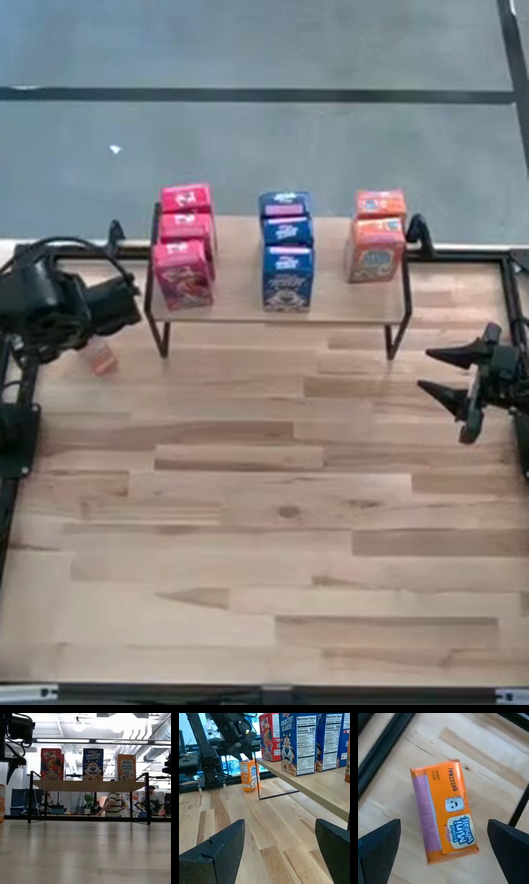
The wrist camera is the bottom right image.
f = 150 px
shift to point the fingers at the lone orange cereal box seen at (444, 812) (centimetres): left 0.1; up 0.9
the lone orange cereal box seen at (444, 812) forward distance from tips along the tool axis (centimetres): 0.5
